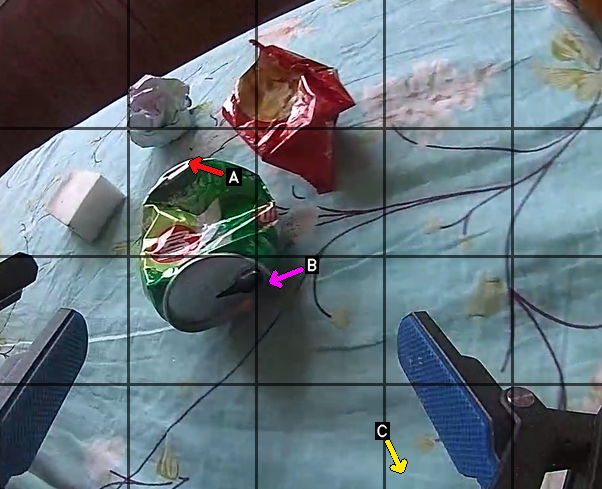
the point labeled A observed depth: 21.3 cm
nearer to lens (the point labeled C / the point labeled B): The point labeled C
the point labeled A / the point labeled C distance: 18.2 cm
